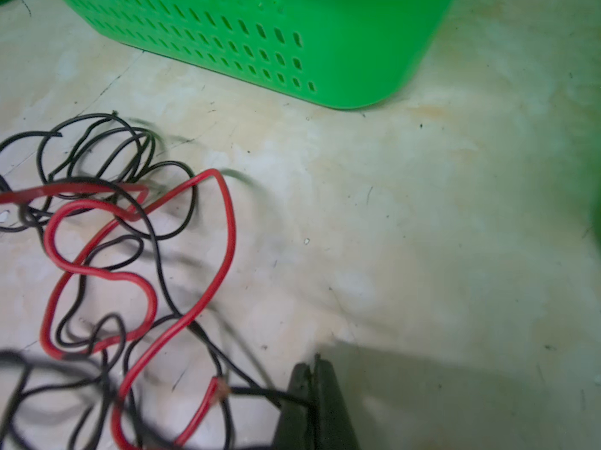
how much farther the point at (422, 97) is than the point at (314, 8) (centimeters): 5
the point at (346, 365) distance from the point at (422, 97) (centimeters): 12
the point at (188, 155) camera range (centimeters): 14
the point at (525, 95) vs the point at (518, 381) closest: point at (518, 381)
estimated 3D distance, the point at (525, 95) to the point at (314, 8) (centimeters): 11
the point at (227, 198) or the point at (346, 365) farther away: point at (227, 198)
